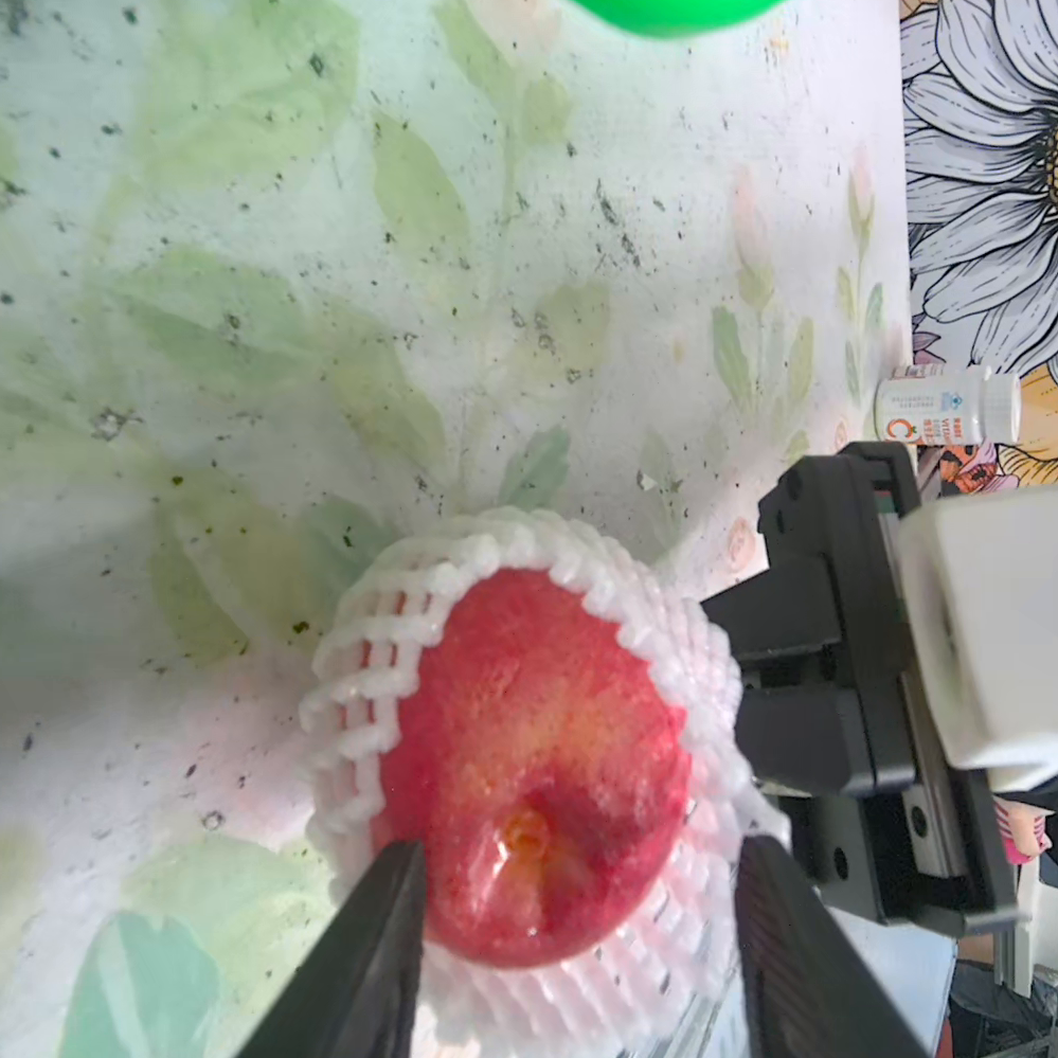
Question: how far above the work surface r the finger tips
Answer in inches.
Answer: 3.1

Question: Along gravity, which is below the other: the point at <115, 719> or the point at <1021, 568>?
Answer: point at <115, 719>

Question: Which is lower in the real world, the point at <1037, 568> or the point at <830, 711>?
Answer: point at <830, 711>

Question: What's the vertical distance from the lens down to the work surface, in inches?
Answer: 5.2

